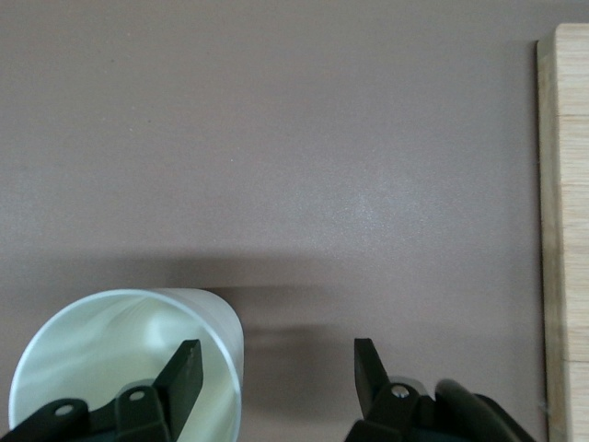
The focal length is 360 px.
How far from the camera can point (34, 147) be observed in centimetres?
20.1

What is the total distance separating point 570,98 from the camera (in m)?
0.191

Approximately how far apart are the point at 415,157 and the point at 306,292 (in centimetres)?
9.9

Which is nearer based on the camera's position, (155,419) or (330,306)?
(155,419)

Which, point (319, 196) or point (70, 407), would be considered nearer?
point (70, 407)

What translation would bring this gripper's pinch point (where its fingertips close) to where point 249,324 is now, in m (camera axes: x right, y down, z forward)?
(-0.015, -0.003, 0.033)

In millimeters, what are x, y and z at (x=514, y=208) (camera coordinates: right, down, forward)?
(126, -8, 203)

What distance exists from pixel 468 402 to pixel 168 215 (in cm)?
16.6

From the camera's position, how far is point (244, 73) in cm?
20.6

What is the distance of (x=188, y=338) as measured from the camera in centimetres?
19.5

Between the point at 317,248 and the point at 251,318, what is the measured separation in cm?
5.3

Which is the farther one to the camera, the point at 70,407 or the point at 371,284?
the point at 371,284

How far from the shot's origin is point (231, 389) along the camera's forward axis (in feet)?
0.605

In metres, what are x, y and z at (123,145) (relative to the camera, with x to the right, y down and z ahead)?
(-0.098, -0.044, 0.202)

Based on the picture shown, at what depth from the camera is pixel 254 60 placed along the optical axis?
206 millimetres

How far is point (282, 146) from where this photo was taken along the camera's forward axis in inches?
8.01

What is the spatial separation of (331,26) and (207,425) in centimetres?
21.8

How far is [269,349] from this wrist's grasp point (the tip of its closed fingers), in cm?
3.4

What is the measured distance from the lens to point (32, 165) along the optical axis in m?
0.200

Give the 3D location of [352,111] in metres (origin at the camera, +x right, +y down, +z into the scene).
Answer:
(0.032, -0.064, 0.205)

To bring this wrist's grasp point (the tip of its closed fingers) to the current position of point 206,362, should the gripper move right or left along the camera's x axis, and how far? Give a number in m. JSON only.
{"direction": "left", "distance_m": 0.038}

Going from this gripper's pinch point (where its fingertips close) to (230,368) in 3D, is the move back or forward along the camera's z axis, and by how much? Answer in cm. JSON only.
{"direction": "back", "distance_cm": 4.7}

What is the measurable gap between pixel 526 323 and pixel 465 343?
0.037m

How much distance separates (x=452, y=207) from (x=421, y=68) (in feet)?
0.274

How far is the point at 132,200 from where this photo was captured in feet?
0.656
